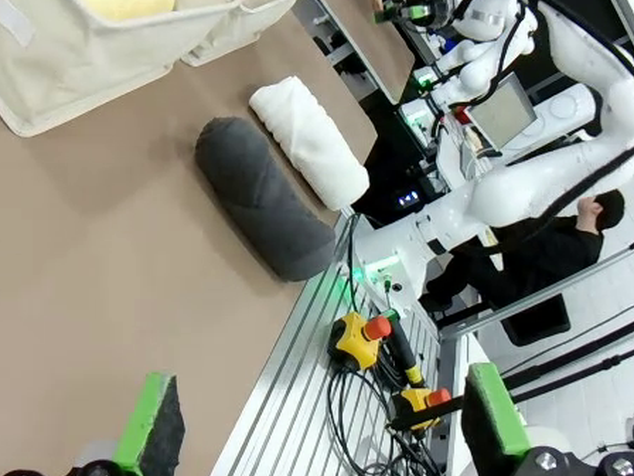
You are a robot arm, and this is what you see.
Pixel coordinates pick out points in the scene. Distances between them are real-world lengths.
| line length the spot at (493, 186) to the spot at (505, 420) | 88.6 cm. |
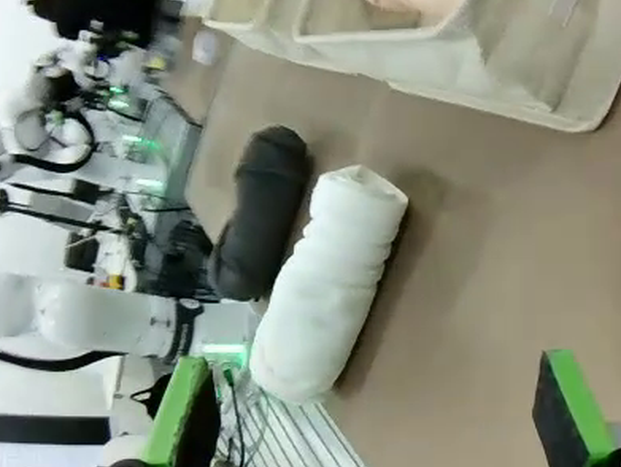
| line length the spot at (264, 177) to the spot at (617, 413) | 45.7 cm. |
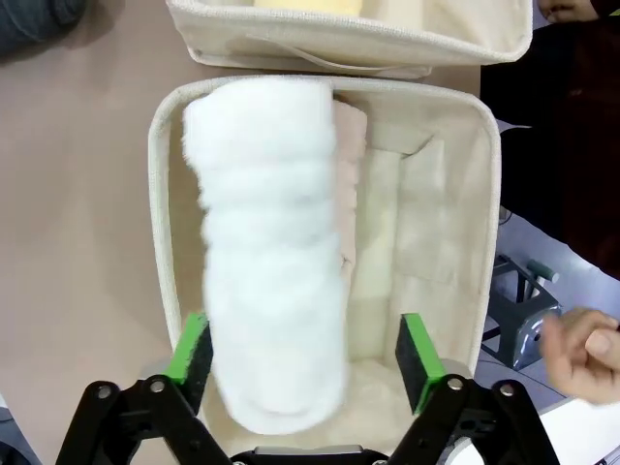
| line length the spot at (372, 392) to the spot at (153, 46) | 37.4 cm. |
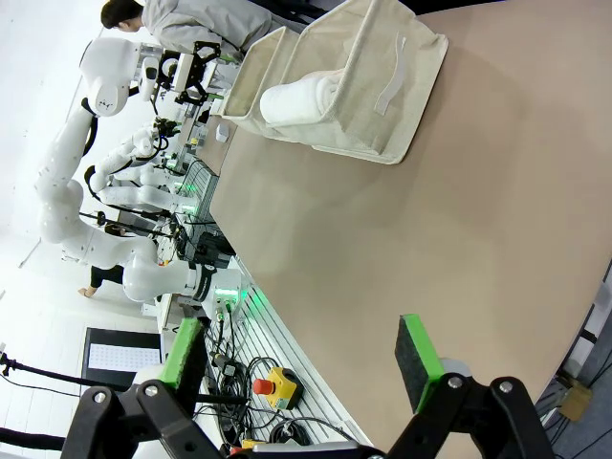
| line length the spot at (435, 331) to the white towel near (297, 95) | 37.1 cm. |
